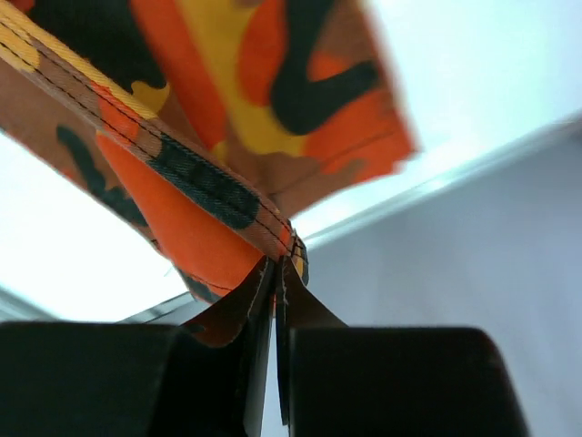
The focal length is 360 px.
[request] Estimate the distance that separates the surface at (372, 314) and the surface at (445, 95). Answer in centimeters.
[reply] 14.4 cm
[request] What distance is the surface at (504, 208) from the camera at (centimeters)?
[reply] 23.4 cm
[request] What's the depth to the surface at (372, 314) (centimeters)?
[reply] 24.2 cm
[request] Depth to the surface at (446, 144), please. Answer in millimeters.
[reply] 212 mm
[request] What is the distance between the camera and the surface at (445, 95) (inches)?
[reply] 7.5 in
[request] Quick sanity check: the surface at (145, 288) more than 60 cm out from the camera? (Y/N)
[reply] N
